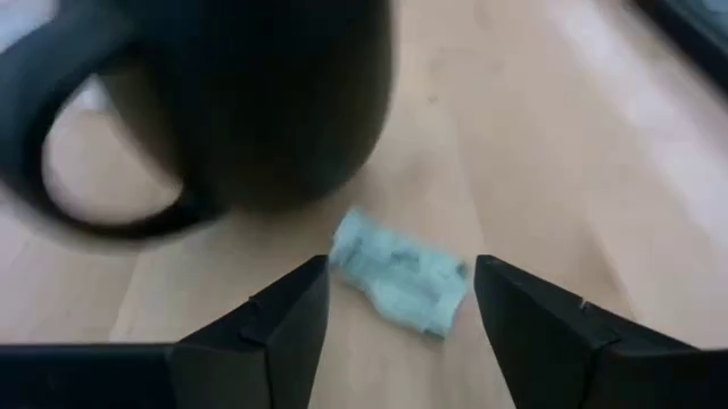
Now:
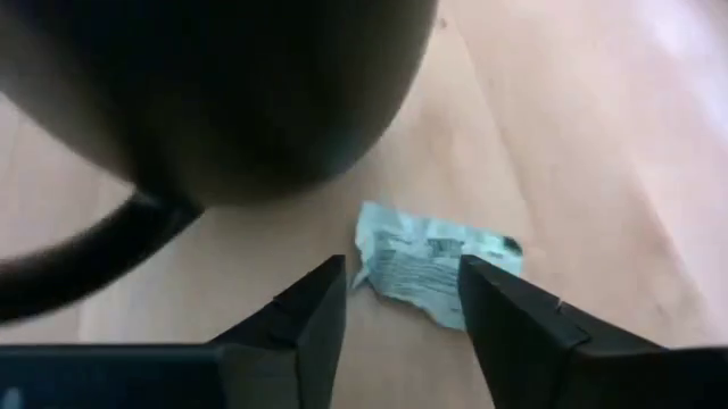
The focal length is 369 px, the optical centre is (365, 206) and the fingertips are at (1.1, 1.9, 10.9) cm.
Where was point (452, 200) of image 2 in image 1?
[421, 226]
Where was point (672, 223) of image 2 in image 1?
[617, 256]
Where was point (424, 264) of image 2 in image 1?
[394, 274]
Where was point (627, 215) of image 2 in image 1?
[574, 245]
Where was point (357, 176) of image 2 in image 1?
[347, 201]
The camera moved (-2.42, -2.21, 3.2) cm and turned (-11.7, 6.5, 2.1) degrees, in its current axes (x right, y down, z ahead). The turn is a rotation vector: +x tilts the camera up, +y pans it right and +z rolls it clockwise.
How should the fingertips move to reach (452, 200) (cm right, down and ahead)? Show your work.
Same point in image 1: (421, 226)
Lens distortion: small
Corrected for the turn = (421, 226) rotated by (11.7, -6.5, -2.1) degrees = (378, 149)
Parallax in x = 378 - 452 = -74 px
Pixels from centre = 378 - 365 = 13 px
Depth = (focal length * move right - pixels from centre * move ahead) / parallax = (369 * (-2.42) - 13 * 3.2) / (-74) = (-892.98 - 41.6) / (-74) = -934.58 / (-74) = 12.6 cm
Right of the camera = (x - centre x) * depth / focal length = (452 - 365) * 12.6 / 369 = 3.0 cm
Down from the camera = (y - centre y) * depth / focal length = (200 - 206) * 12.6 / 369 = -0.2 cm
From the fingertips = (right, down, depth) - fingertips = (3.0, -0.2, 12.6) - (1.1, 1.9, 10.9) = (1.9, -2.1, 1.7) cm
Between the fingers? no
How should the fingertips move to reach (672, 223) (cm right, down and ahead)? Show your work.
Same point in image 1: (617, 256)
Lens distortion: small
Corrected for the turn = (617, 256) rotated by (11.7, -6.5, -2.1) degrees = (559, 172)
Parallax in x = 559 - 672 = -113 px
Pixels from centre = 559 - 365 = 194 px
Depth = (focal length * move right - pixels from centre * move ahead) / parallax = (369 * (-2.42) - 194 * 3.2) / (-113) = (-892.98 - 620.8) / (-113) = -1513.78 / (-113) = 13.4 cm
Right of the camera ~ 11.3 cm
Down from the camera ~ 0.6 cm
From the fingertips = (right, down, depth) - fingertips = (11.3, 0.6, 13.4) - (1.1, 1.9, 10.9) = (10.2, -1.3, 2.5) cm
Between the fingers? no
